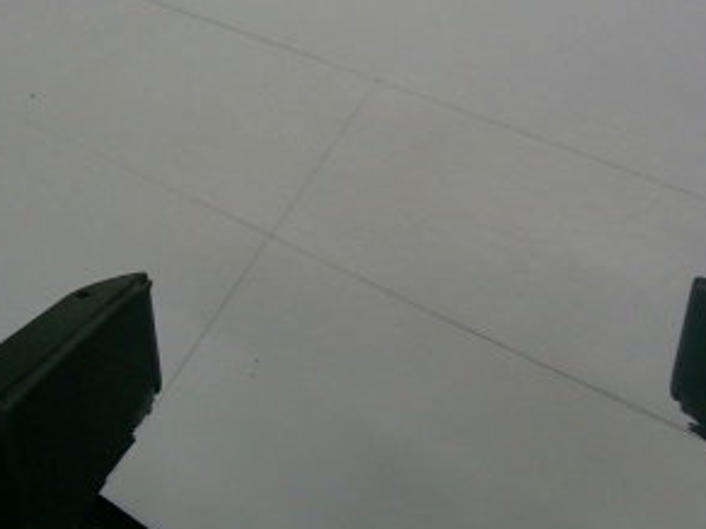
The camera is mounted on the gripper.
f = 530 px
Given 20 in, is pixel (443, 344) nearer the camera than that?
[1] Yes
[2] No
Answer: 1
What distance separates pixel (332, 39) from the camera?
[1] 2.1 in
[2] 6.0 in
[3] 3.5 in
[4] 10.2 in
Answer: 4
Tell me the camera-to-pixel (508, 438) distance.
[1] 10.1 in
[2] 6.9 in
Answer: 2
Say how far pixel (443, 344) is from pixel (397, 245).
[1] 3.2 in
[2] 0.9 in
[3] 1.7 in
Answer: 3
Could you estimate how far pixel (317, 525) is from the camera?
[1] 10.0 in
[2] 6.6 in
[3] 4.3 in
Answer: 2
